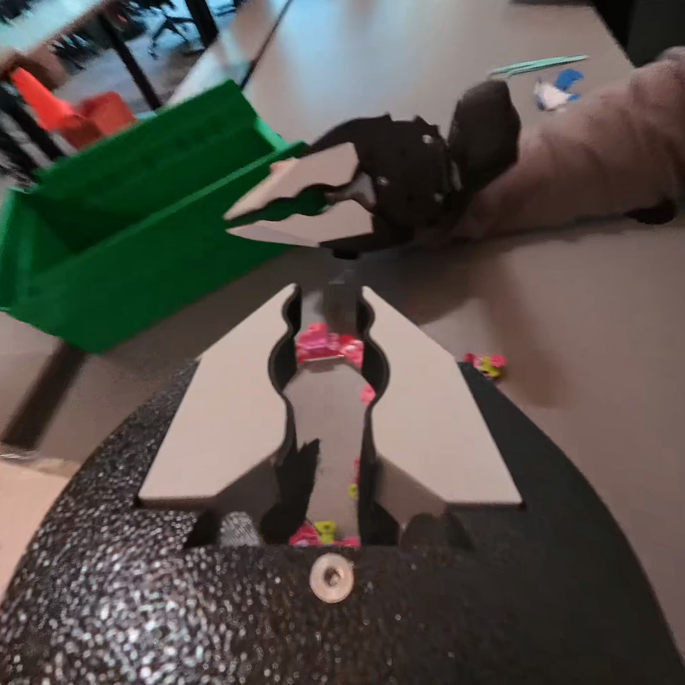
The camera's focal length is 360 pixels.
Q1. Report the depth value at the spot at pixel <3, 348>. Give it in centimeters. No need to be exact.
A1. around 39 centimeters

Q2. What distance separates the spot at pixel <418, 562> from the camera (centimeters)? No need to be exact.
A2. around 5 centimeters

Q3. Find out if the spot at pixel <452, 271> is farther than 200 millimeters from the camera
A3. yes

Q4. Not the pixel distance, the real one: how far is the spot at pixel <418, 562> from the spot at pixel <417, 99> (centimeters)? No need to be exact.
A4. around 59 centimeters

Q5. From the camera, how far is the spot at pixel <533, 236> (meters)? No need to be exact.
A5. around 0.31 meters

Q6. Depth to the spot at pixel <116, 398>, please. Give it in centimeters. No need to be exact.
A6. around 32 centimeters

